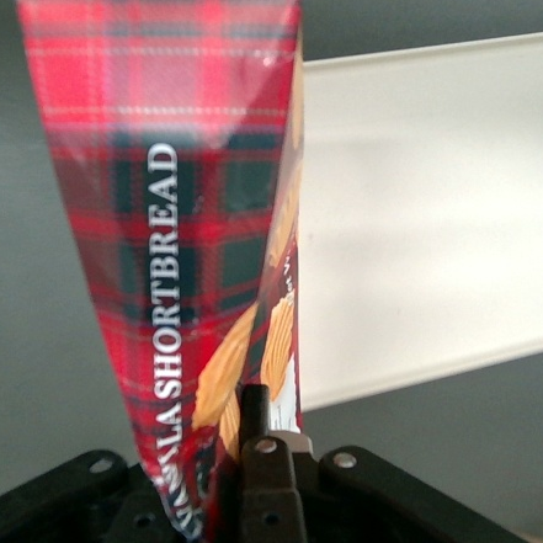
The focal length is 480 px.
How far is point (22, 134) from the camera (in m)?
0.340
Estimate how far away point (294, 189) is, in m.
0.212
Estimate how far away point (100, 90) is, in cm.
6.9
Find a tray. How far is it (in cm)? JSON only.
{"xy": [461, 198], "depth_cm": 41.1}
